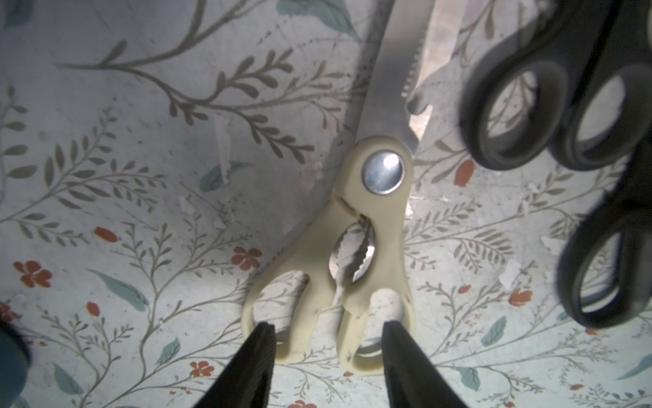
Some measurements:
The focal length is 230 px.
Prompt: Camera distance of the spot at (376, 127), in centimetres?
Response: 8.6

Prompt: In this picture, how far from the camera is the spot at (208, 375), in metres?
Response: 0.144

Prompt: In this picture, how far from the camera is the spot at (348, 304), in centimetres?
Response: 11.2

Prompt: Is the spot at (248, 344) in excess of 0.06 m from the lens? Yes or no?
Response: Yes

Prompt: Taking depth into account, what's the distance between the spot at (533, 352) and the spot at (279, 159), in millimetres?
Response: 185

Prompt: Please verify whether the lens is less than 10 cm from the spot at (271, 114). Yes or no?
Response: Yes

